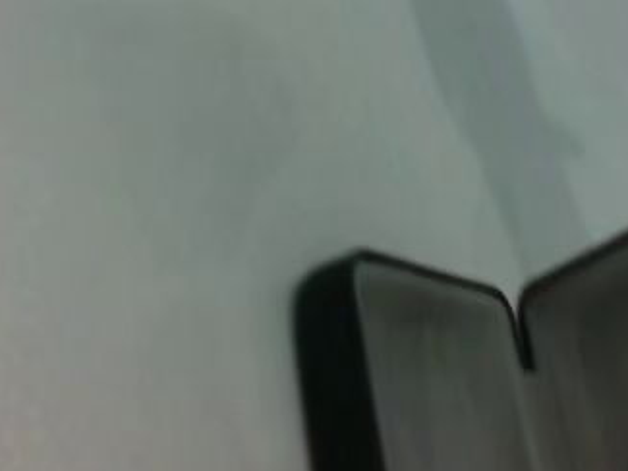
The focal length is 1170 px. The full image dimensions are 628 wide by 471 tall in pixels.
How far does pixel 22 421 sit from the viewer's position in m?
0.193

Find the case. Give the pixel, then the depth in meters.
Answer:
(397,444), 0.243 meters

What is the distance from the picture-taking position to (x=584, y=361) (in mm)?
269

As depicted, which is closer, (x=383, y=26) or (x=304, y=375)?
(x=304, y=375)

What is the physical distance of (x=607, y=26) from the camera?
1.480 ft

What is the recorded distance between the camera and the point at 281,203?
262 millimetres

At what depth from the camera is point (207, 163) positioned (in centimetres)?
24.6

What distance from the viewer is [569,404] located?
27.3cm

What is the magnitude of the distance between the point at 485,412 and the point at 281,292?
0.057m

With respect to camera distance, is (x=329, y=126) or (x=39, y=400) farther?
(x=329, y=126)

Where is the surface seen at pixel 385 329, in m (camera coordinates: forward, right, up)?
(0.252, 0.015, -0.020)

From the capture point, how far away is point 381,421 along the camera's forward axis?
241 millimetres

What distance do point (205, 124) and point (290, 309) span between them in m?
0.044

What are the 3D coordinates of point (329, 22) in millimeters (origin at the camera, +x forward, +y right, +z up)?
(297, 4, 55)

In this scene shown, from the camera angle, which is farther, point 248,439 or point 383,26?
point 383,26

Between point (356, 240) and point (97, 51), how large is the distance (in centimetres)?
8.3

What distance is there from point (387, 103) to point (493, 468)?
99mm

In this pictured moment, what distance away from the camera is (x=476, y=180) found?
1.102 feet
